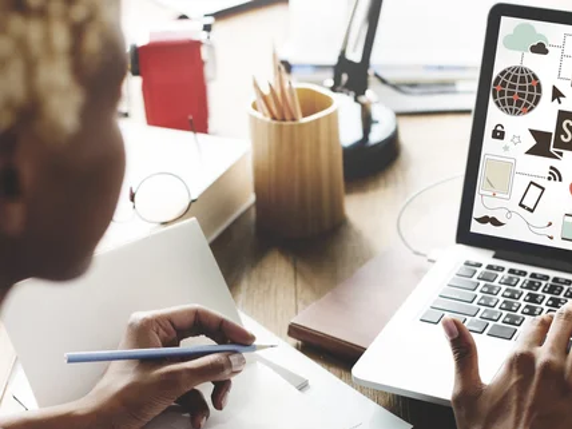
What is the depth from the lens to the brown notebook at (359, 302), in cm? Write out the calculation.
Opposite edges: (315, 347), (418, 255)
True span parallel to the image plane ≈ 15.3 cm
Span in the image = √((418 − 315)² + (347 − 255)²) = 138 px
Focal length ≈ 900 px
Distance = focal length × true span ÷ span in the image = 900 × 15.3 ÷ 138 = 99.8 cm
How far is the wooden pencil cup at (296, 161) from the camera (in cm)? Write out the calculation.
Opposite edges: (295, 85), (306, 238)
True span parallel to the image plane ≈ 19.2 cm
Span in the image = √((306 − 295)² + (238 − 85)²) = 153 px
Distance = focal length × true span ÷ span in the image = 900 × 19.2 ÷ 153 = 112.9 cm
